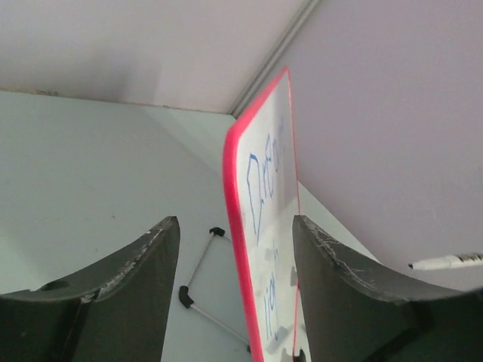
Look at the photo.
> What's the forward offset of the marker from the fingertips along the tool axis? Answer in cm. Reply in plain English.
3.6cm or so.
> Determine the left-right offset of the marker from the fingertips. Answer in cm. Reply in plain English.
Roughly 19.3cm right for the marker.
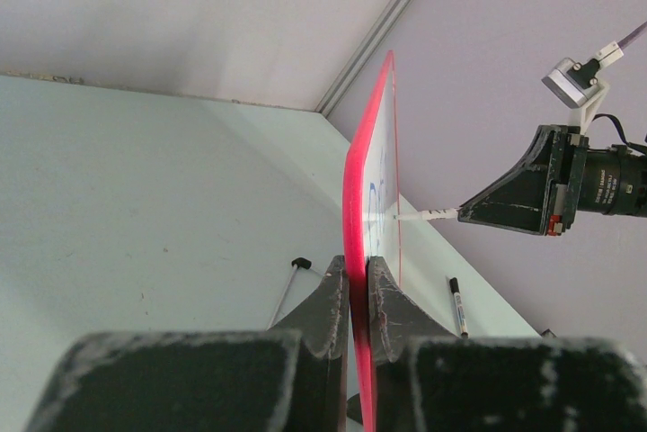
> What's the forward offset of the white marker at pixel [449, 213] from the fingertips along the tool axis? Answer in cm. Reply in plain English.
17.8cm or so.
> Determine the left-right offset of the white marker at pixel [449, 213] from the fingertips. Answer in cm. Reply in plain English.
Roughly 8.8cm right for the white marker at pixel [449, 213].
